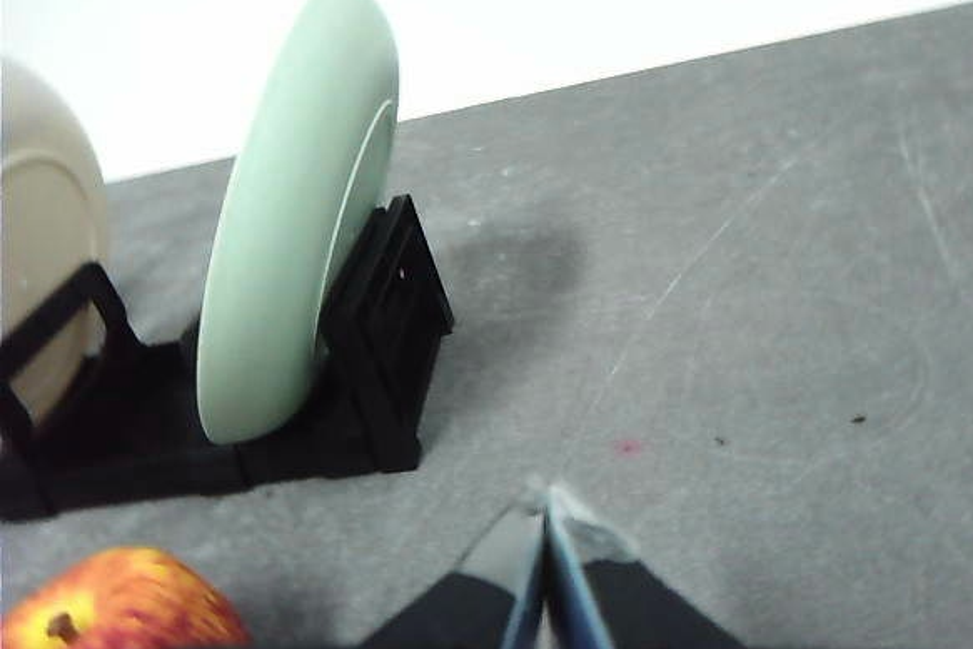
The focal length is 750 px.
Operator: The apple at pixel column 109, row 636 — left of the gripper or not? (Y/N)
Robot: Y.
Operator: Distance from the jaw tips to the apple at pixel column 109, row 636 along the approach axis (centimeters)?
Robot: 4.5 centimeters.
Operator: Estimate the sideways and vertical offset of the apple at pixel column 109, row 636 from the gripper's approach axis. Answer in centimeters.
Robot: Left 11.6 centimeters, then down 6.9 centimeters.
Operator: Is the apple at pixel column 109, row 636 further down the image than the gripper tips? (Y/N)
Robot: Y.
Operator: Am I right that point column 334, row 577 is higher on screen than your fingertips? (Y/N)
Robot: N.
